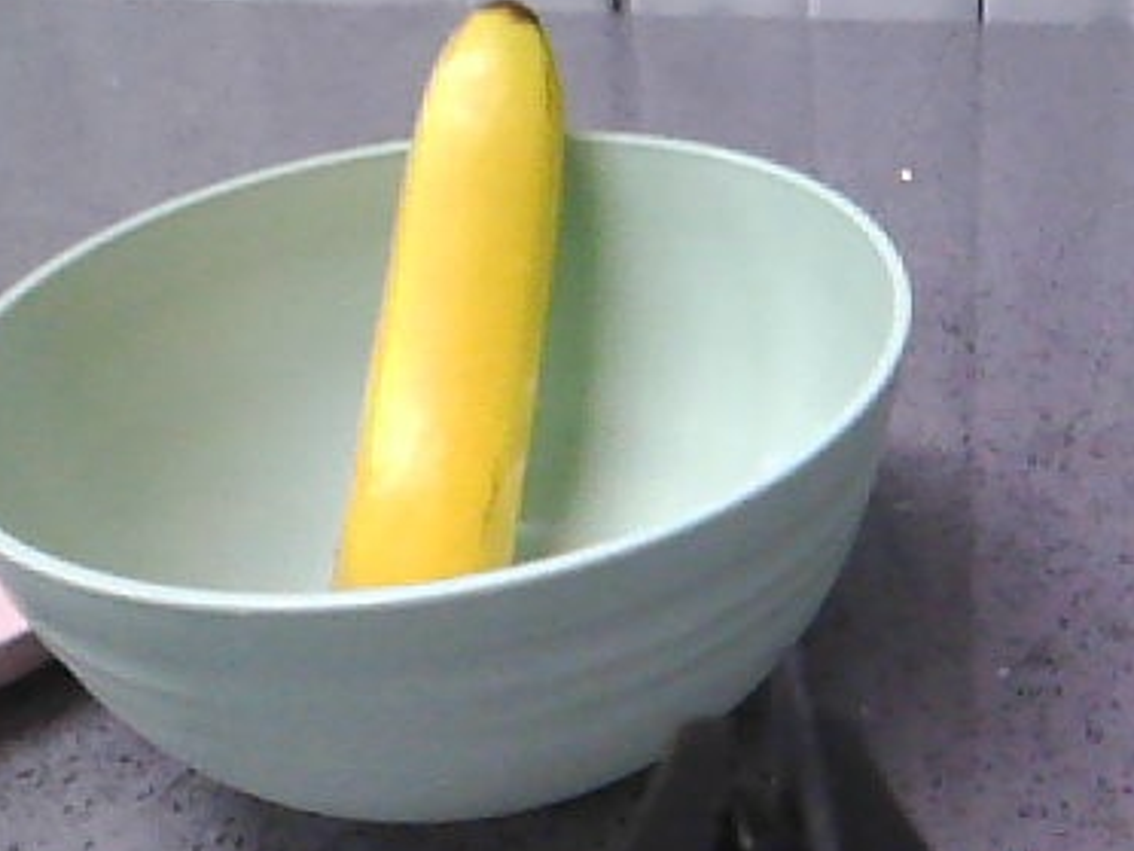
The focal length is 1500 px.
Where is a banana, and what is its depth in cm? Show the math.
Position in the image: (464, 297)
Opposite edges: (386, 287), (545, 314)
Span in pixels = sqrt((545 - 386)**2 + (314 - 287)**2) = 161 px
Real span ~ 3.8 cm
Depth = focal length * real span / span in pixels = 1500 * 3.8 / 161 = 35.4 cm
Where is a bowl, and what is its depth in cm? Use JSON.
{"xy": [147, 413], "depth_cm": 36.0}
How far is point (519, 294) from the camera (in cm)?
35.4
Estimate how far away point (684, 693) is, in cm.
28.3
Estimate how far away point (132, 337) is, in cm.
35.9
